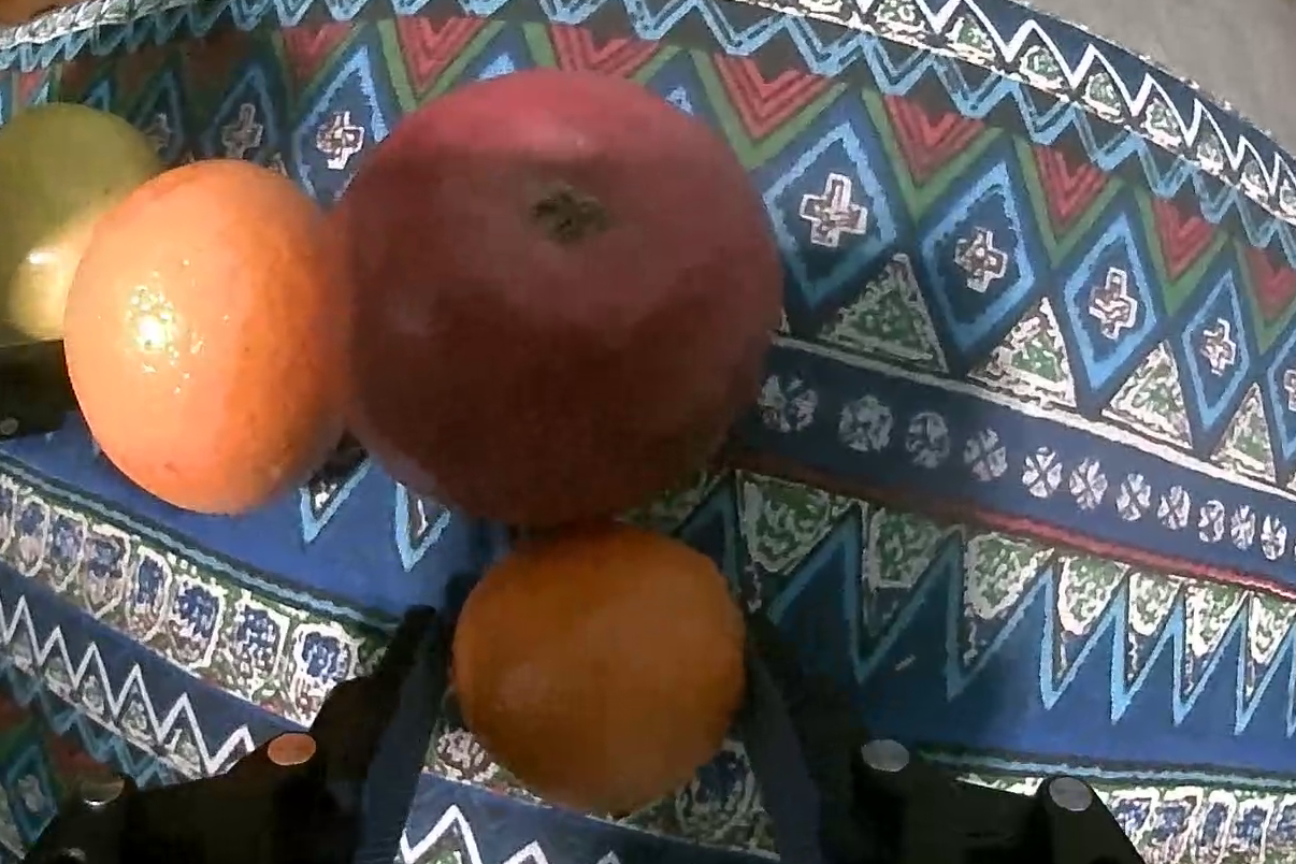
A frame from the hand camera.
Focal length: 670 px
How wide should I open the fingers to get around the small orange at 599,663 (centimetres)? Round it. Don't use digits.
Four centimetres

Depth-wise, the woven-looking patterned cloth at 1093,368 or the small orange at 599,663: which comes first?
The small orange

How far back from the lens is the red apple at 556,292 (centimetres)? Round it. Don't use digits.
Seven centimetres

